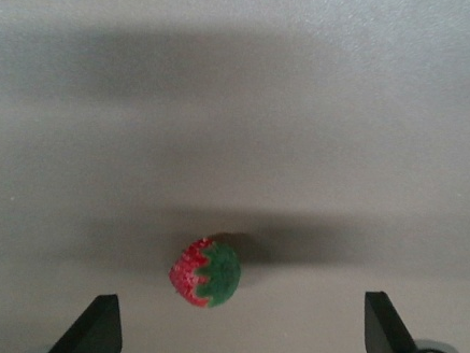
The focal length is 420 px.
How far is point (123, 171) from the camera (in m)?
0.20
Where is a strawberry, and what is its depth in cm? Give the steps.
Pixel: (205, 270)
Opposite edges: (183, 298), (233, 248)
Size in pixels = √((233 - 183)² + (298 - 248)²) = 71 px
True size ≈ 3.2 cm
Distance from the camera = focal length × true size / size in pixels = 420 × 3.2 / 71 = 18.9 cm
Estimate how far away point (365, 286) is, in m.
0.21
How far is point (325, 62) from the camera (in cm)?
18.3
